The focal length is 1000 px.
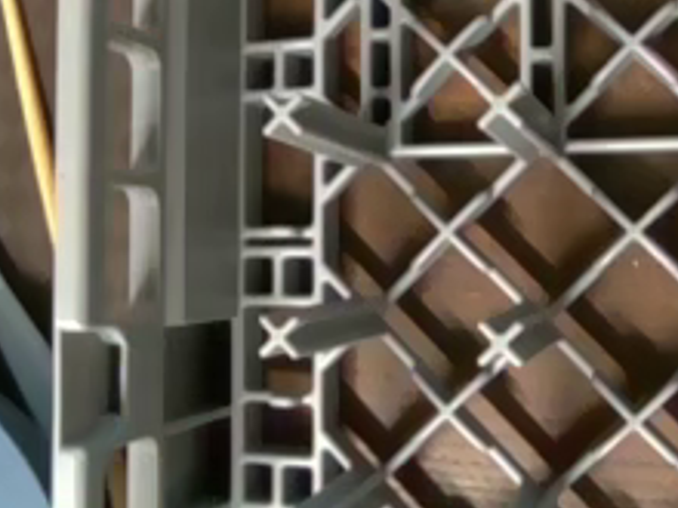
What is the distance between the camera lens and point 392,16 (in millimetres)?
312

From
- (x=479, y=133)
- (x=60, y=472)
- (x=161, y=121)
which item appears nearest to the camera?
(x=60, y=472)

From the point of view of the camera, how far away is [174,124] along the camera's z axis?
290 millimetres

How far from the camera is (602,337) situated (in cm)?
30.1

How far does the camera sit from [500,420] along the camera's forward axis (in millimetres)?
312

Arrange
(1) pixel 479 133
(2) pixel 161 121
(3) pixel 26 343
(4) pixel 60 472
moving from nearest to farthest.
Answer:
(4) pixel 60 472, (2) pixel 161 121, (1) pixel 479 133, (3) pixel 26 343

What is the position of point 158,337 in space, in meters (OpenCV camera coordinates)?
(-0.052, 0.024, 0.286)

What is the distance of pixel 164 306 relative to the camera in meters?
0.288

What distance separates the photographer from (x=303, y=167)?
327mm

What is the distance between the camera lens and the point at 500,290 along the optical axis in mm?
310

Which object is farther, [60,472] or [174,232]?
[174,232]

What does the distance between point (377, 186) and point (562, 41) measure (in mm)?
72

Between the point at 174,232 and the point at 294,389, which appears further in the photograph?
the point at 294,389

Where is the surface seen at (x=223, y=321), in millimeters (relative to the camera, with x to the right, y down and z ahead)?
(-38, 22, 328)

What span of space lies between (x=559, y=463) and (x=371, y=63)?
13.6cm

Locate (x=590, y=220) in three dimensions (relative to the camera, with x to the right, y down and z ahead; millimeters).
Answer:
(75, -10, 301)

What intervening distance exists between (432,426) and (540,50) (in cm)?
11.8

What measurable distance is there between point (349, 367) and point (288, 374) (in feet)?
0.068

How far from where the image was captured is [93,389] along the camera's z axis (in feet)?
0.863

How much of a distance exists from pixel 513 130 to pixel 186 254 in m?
0.101

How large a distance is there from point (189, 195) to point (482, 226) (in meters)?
0.091

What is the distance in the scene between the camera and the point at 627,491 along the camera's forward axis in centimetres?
30.0

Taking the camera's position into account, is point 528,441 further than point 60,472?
Yes
